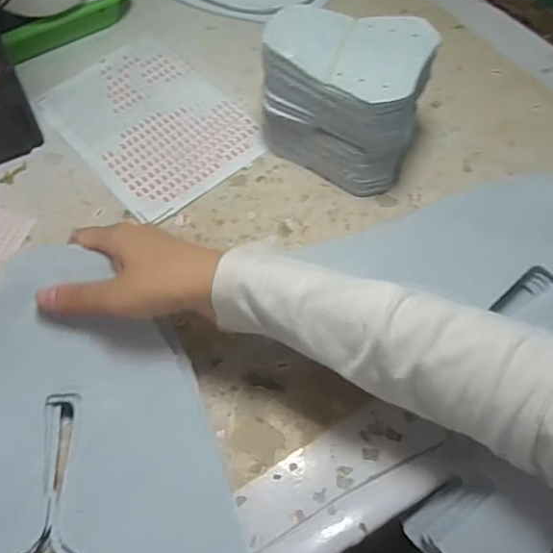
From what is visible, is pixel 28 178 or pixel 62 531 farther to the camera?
pixel 28 178

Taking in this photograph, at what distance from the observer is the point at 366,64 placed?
386mm

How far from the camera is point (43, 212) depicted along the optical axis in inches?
18.02

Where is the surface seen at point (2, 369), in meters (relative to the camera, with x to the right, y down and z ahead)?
(-0.181, 0.062, 0.346)

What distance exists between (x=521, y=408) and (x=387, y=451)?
115 mm

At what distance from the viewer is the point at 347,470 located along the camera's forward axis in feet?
1.177

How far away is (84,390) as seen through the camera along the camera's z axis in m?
0.349

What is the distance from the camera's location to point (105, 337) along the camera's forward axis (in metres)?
0.349

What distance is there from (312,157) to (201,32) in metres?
0.219

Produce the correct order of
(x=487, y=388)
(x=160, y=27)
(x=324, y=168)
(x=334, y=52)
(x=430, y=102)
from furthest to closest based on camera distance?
(x=160, y=27), (x=430, y=102), (x=324, y=168), (x=334, y=52), (x=487, y=388)

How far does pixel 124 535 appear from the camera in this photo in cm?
31.3

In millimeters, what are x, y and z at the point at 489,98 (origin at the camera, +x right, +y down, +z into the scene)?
(195, -165, 522)

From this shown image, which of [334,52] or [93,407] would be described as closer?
[93,407]

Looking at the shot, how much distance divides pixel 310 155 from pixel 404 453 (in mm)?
247

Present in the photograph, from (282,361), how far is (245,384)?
0.031m

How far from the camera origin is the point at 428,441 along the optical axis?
14.37 inches

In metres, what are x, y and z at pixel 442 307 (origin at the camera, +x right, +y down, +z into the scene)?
(0.086, 0.016, 0.294)

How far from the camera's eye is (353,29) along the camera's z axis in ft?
1.330

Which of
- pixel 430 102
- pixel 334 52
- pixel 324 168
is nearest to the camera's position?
pixel 334 52

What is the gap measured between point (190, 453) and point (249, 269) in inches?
4.81

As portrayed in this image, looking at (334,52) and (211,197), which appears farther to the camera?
(211,197)

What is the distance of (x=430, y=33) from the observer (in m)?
0.398
